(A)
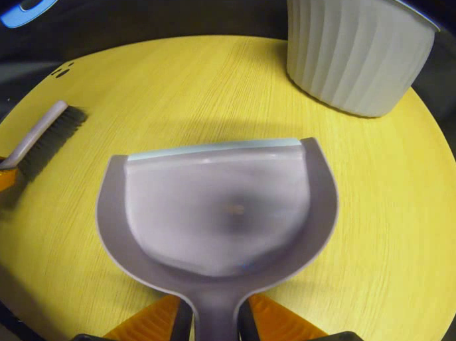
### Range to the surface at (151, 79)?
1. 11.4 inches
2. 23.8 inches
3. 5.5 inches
1. 11.4 inches

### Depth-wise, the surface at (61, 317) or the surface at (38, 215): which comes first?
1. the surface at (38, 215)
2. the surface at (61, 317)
2. the surface at (61, 317)

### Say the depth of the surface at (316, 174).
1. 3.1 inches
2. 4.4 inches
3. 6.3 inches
3. 6.3 inches

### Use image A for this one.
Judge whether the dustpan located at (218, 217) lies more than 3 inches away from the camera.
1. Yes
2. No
1. Yes

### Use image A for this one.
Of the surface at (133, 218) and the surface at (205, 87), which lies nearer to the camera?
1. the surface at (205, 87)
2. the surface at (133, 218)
2. the surface at (133, 218)

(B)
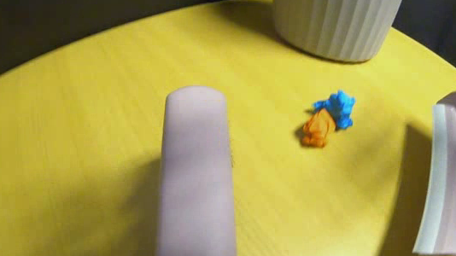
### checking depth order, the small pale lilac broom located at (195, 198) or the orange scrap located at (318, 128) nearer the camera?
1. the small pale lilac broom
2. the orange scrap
1. the small pale lilac broom

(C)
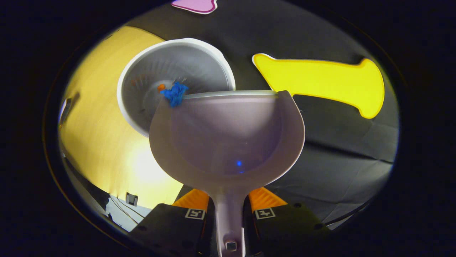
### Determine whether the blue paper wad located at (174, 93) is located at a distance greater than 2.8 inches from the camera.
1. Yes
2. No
1. Yes

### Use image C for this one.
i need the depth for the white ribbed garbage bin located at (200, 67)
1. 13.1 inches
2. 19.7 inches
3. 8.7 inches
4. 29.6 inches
3. 8.7 inches

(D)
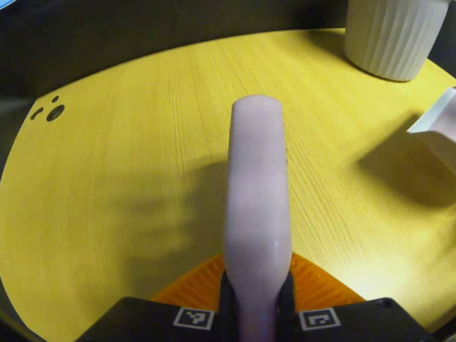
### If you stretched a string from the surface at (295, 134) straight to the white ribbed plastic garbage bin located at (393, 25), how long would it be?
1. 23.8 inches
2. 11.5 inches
2. 11.5 inches

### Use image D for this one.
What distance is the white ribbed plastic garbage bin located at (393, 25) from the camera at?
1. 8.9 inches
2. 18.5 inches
1. 8.9 inches

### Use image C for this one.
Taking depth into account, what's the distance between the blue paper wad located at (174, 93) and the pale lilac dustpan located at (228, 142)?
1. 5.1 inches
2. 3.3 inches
1. 5.1 inches

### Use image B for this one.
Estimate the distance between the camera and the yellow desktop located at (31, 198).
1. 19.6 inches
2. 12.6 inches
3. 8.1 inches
3. 8.1 inches

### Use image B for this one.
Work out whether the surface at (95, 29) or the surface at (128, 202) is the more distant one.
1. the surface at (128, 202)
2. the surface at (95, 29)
2. the surface at (95, 29)

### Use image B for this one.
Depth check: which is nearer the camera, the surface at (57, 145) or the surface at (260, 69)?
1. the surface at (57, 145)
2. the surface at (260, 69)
1. the surface at (57, 145)

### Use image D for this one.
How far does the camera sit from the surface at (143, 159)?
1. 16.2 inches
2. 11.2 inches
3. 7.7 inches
2. 11.2 inches

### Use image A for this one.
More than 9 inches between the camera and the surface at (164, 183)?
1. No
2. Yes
1. No

